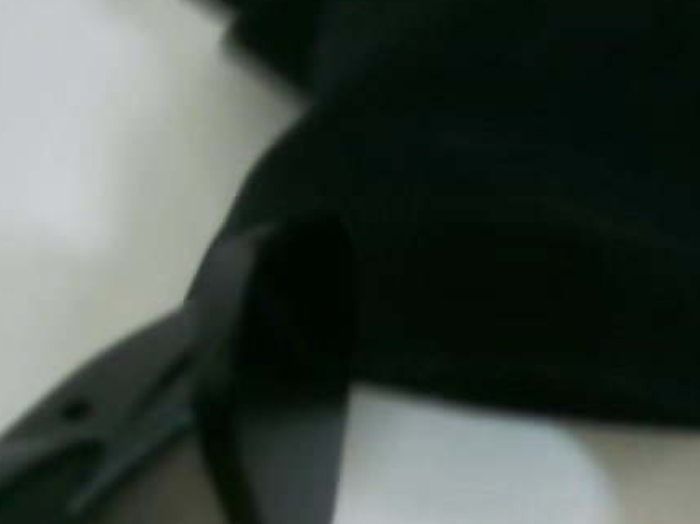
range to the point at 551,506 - 18.7 cm
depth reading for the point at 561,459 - 18.8 cm
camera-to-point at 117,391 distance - 8.9 cm
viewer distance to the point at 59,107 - 18.9 cm
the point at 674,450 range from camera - 18.7 cm
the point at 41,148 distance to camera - 18.9 cm
